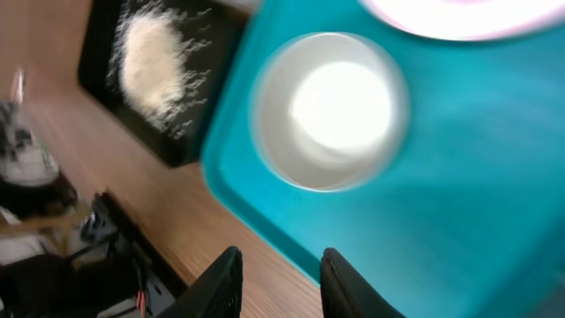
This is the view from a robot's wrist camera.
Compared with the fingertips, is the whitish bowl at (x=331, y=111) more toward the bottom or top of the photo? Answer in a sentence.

The whitish bowl at (x=331, y=111) is closer to the top edge than the fingertips.

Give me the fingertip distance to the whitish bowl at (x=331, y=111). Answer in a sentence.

The whitish bowl at (x=331, y=111) lies roughly 186 mm from the fingertips.

